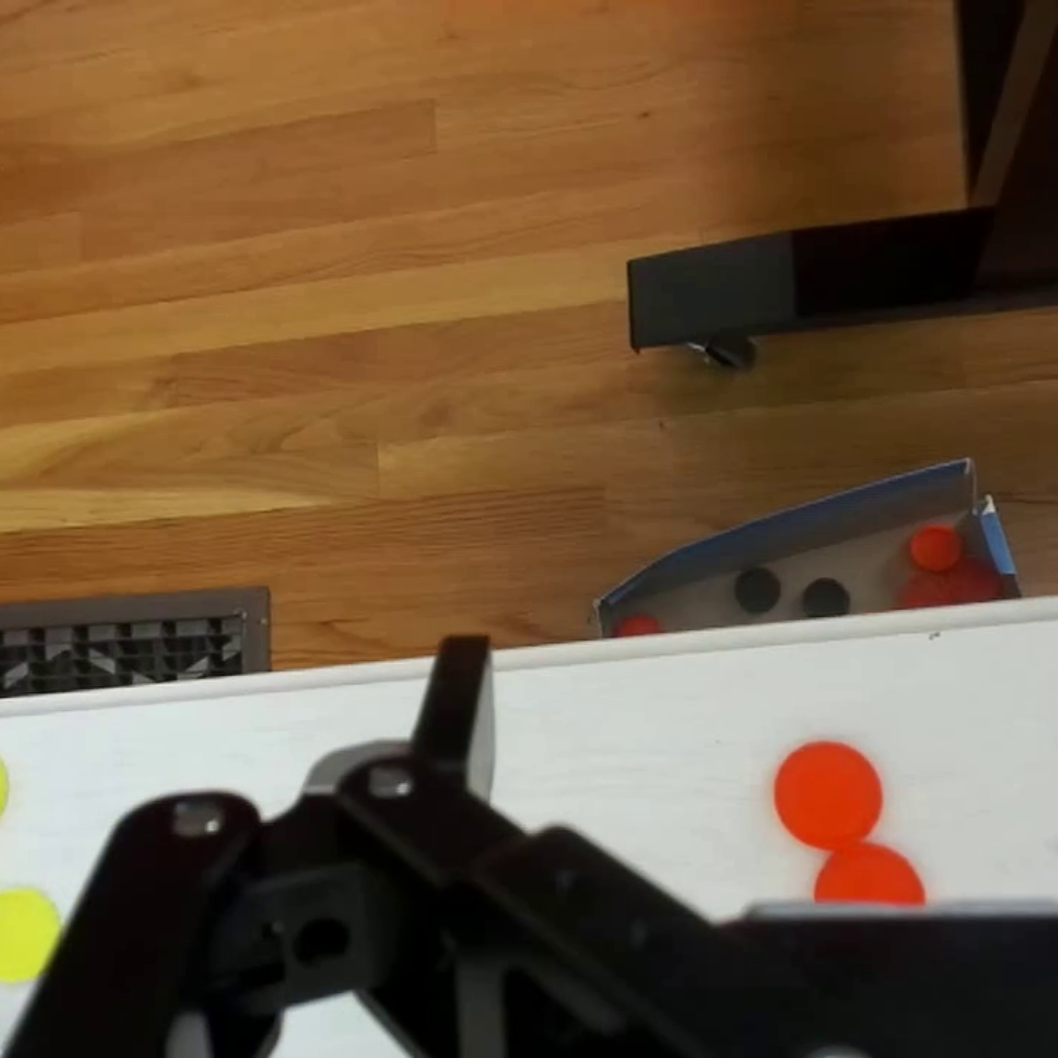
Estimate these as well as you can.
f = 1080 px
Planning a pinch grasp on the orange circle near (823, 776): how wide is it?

Roughly 1.2in

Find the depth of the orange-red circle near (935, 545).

Roughly 27.2in

